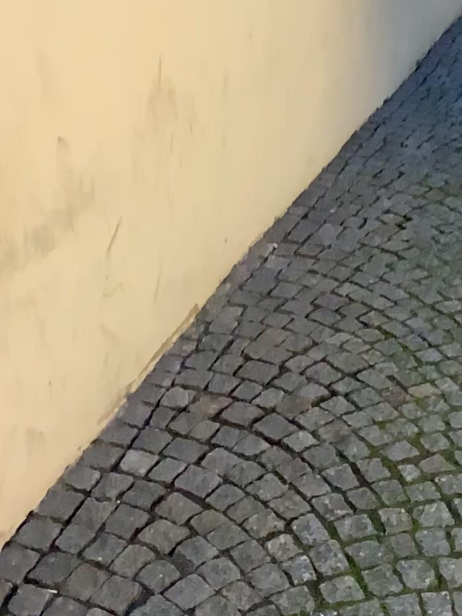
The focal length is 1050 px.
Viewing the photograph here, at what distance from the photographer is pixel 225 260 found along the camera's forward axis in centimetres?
249

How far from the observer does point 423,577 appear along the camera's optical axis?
1539mm

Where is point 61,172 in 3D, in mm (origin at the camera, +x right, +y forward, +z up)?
(-277, 1720, 223)

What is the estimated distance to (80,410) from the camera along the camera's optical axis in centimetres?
187

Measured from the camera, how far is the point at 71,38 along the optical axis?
1.71 metres

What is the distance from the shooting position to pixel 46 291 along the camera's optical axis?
1.71 meters

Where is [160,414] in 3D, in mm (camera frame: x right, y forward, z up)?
(-131, 1971, -199)

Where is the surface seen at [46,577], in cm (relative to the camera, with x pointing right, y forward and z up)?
(-27, 158, -40)

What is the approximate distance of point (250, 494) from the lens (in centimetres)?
174

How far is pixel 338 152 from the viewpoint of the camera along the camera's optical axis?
10.6 feet

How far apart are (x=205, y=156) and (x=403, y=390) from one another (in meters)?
0.69

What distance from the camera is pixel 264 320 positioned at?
229cm

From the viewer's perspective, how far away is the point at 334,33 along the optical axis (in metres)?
3.10
